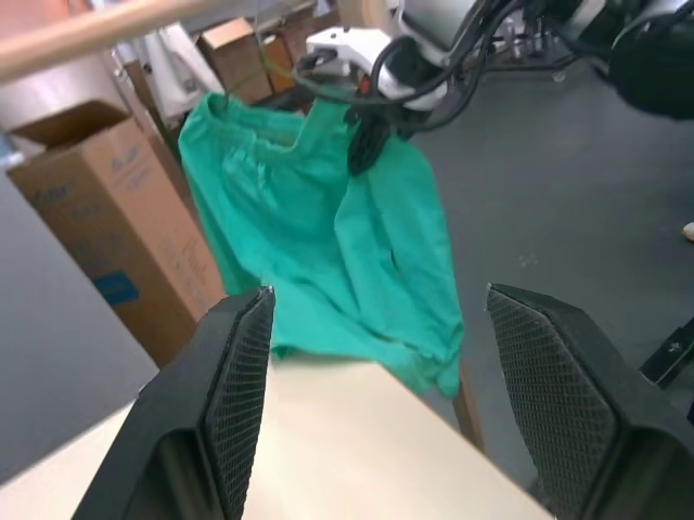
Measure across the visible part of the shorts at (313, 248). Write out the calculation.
True size ≈ 23.3 cm
Endpoints: (220, 272), (445, 216)
Apparent size = sqrt((445 - 220)^2 + (272 - 216)^2) = 232 px
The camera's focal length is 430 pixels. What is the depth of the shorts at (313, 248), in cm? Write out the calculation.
Distance from the camera = focal length * true size / apparent size = 430 * 23.3 / 232 = 43.2 cm
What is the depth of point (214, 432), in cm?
6.2
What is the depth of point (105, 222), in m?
1.000
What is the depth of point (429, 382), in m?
0.419
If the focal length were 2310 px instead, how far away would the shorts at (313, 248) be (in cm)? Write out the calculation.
Distance from the camera = focal length * true size / apparent size = 2310 * 23.3 / 232 = 232.0 cm
